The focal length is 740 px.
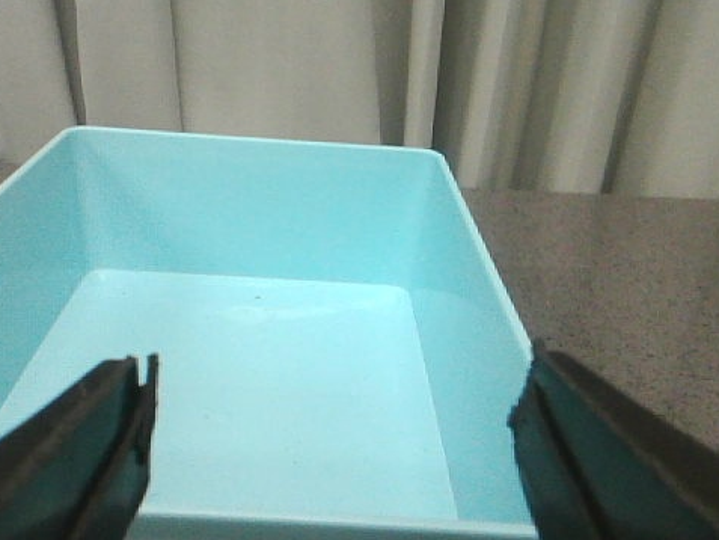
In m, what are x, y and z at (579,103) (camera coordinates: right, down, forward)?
(0.205, -0.156, 0.694)

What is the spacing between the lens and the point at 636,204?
2.294ft

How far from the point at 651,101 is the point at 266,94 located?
1.207 feet

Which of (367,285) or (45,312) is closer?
(45,312)

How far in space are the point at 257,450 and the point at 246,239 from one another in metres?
0.172

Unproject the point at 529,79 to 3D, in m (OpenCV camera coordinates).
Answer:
(0.163, -0.183, 0.708)

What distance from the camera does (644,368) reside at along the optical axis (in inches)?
17.80

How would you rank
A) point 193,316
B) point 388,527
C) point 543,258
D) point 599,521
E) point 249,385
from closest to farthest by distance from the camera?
point 599,521, point 388,527, point 249,385, point 193,316, point 543,258

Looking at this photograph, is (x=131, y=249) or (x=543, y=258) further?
(x=543, y=258)

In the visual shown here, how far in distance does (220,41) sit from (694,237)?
0.438m

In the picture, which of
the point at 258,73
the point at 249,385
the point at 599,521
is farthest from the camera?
the point at 258,73

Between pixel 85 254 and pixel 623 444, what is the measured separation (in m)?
0.449

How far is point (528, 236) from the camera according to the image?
2.006 ft

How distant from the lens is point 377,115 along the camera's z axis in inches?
26.42

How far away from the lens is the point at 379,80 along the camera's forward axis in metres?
0.663

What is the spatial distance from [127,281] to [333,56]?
28.1 cm

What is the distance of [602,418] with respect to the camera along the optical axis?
0.091m

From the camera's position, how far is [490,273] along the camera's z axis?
12.72 inches

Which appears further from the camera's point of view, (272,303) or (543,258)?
(543,258)

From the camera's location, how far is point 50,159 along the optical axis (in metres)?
0.418

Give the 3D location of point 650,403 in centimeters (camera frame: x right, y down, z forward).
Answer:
(16.0, 7.3, 42.2)

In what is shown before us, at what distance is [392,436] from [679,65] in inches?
19.49

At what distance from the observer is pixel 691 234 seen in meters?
0.644
